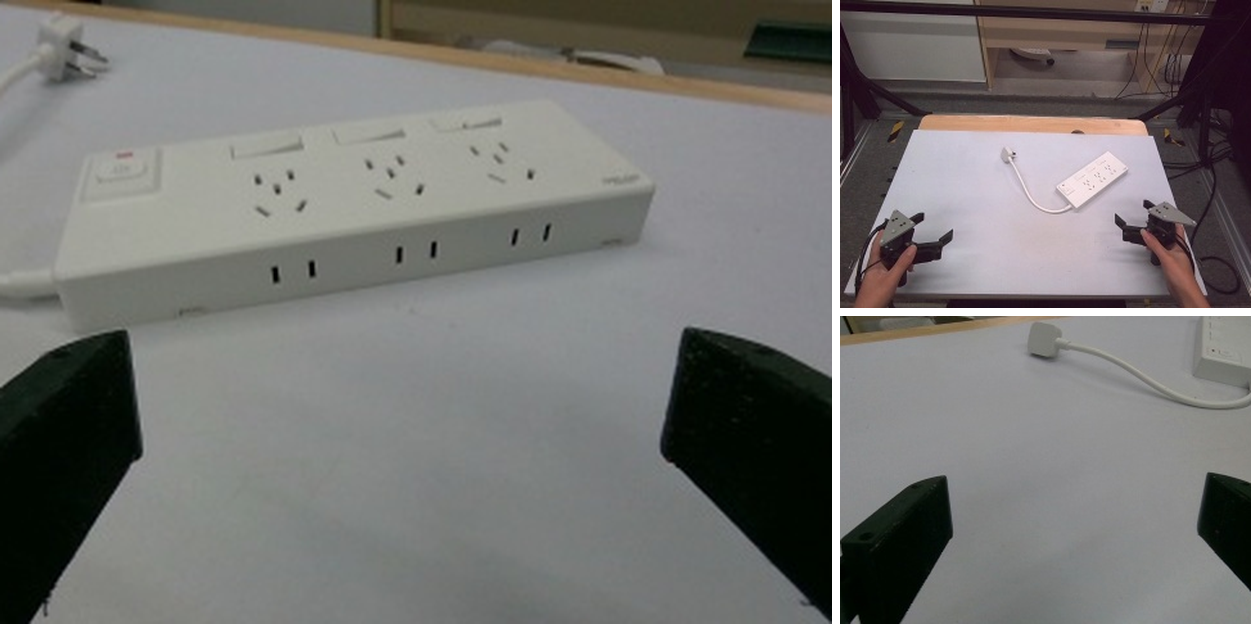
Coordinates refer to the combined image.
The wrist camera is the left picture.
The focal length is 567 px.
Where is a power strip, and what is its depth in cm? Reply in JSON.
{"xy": [359, 201], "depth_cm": 20.4}
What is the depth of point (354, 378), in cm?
17.3
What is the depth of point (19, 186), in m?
0.268
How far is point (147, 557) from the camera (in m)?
0.133
